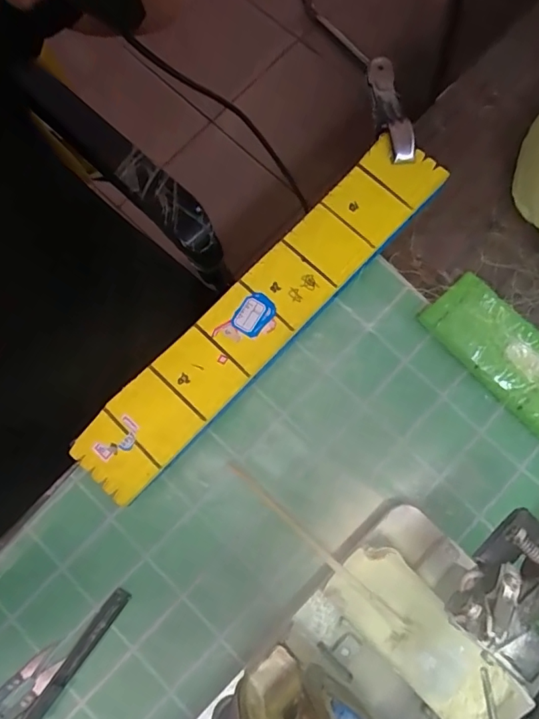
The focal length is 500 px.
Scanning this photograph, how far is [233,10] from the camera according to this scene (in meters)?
1.445

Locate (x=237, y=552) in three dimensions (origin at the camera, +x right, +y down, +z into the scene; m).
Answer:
(-0.023, 0.140, 0.365)

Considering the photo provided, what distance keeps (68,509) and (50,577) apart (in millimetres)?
48

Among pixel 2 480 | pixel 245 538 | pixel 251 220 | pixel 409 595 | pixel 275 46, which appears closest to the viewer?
pixel 409 595

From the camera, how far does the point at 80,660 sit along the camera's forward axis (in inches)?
13.73

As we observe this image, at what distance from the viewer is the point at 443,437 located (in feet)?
1.229

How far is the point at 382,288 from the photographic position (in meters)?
0.397

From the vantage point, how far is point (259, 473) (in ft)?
1.218

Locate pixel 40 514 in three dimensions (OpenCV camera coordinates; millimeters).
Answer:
(-168, 114, 368)

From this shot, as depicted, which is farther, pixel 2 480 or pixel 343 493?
pixel 2 480

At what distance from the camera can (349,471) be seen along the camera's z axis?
0.370 metres

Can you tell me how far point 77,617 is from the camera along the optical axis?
0.356 metres

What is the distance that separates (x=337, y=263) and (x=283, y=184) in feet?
2.877

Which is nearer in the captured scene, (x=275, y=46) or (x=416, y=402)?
(x=416, y=402)

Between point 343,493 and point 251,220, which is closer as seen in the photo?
point 343,493

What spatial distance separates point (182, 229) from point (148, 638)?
331mm

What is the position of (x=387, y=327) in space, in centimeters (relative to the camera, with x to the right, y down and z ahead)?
(9.2, -2.5, 38.9)

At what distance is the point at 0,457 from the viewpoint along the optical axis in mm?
578

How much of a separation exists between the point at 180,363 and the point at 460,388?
0.686 ft

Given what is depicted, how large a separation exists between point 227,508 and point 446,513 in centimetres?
16.0

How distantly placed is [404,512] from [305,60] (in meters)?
1.408

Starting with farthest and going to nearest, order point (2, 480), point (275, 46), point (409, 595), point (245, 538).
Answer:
point (275, 46)
point (2, 480)
point (245, 538)
point (409, 595)

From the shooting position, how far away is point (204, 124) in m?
1.244
